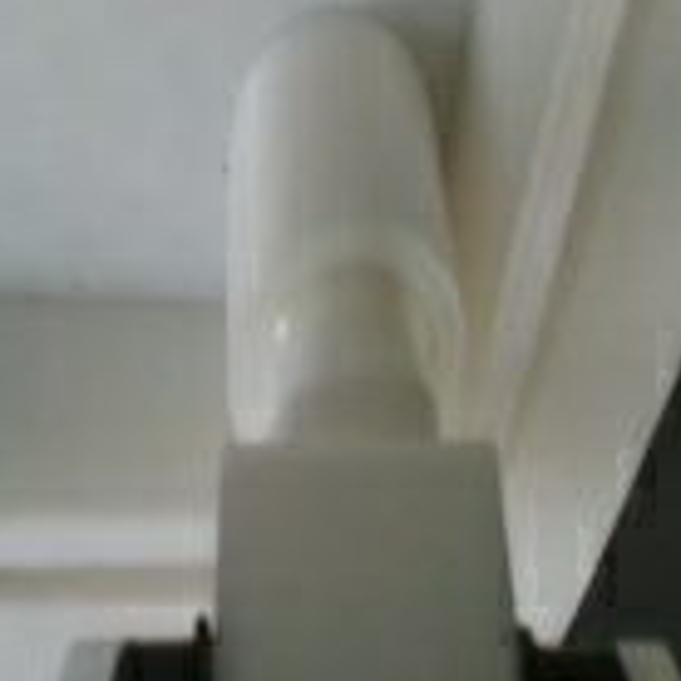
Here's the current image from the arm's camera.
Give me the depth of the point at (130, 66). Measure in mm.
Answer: 115 millimeters.
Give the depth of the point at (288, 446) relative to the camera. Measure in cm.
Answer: 7.5 centimeters.
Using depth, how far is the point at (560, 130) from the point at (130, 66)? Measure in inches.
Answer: 2.4 inches.
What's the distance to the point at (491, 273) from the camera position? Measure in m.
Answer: 0.111 meters.
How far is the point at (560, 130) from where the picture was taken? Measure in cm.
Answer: 9.8 centimeters.
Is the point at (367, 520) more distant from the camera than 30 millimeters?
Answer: Yes.
